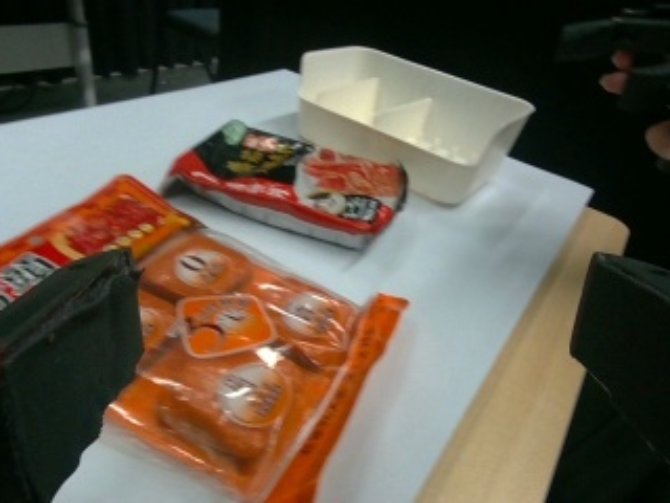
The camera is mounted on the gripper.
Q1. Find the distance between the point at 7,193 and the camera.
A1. approximately 35.2 cm

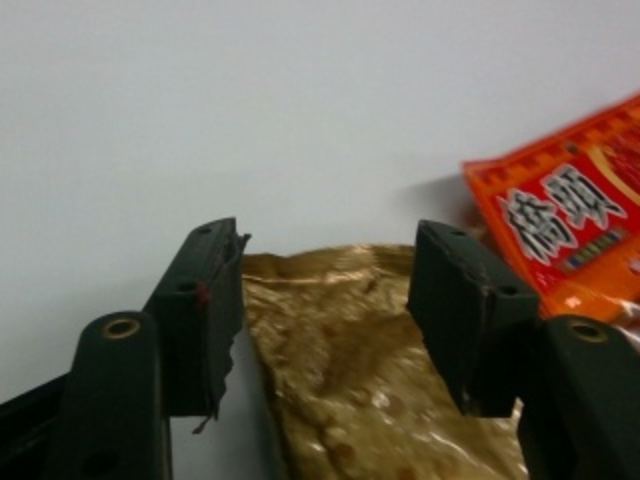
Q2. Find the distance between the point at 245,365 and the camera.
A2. approximately 14.1 cm

